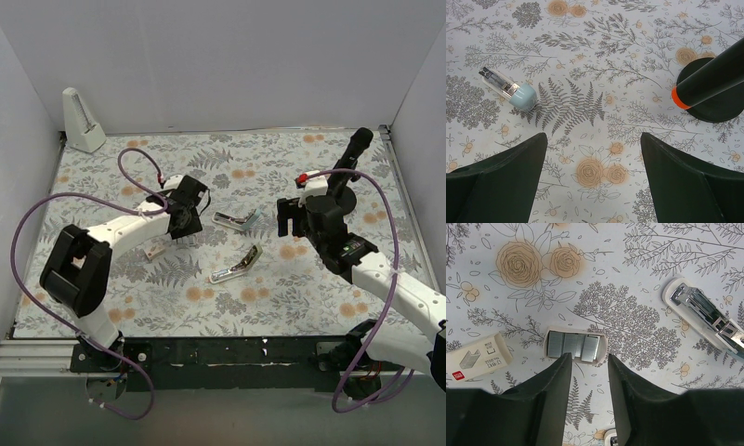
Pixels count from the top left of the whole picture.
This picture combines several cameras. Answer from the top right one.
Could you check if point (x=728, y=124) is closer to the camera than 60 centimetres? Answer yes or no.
yes
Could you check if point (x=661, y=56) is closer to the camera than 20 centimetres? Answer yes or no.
no
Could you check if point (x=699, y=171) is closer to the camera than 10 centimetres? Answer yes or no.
yes
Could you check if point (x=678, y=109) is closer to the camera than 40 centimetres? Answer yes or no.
yes
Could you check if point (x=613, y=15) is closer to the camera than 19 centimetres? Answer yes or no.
no
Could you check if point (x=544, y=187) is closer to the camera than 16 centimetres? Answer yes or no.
no
